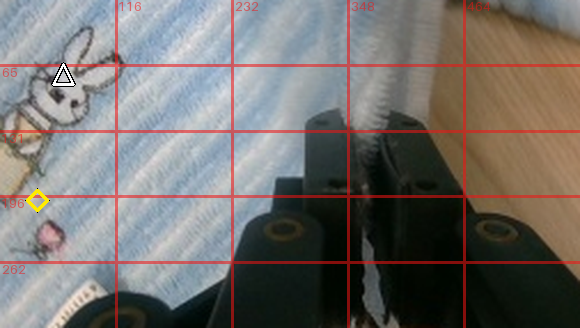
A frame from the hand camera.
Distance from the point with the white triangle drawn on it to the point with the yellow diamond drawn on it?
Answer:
38 millimetres
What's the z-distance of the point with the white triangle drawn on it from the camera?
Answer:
Roughly 149 millimetres.
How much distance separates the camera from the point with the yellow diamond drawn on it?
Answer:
Depth: 150 millimetres.
